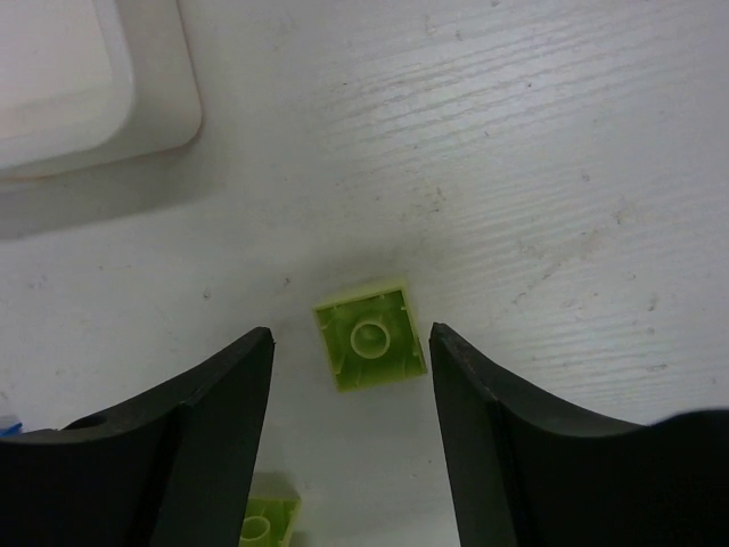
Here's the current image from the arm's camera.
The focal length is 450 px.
What's the depth to the table seen at (547, 171) (centimeters)? Leave out the unit. -> 15.6
Now determine: the lime green square lego seen at (369, 337) or point (657, 527), which is farther from the camera? -> lime green square lego seen at (369, 337)
Estimate how far from the lens point (269, 474) is. Give it in centimeters. Leave out the unit. -> 18.7
Looking at this photo, what's the depth of the white tray seen at (171, 108) (centimeters)? Leave out the unit. -> 13.1
Checking: how far is point (306, 465) from my camera right now (centimeters)? Leave out the unit. -> 18.5
So how far away from us is point (349, 116) in this picture (centimeters)? Leave out the unit. -> 15.8
Next, the distance between point (11, 352) and the table seen at (547, 171). Give it in centimeters. Leave out the unit. -> 22.5
Is point (194, 86) located more distant from the camera compared to point (11, 352)? (Y/N) -> N.
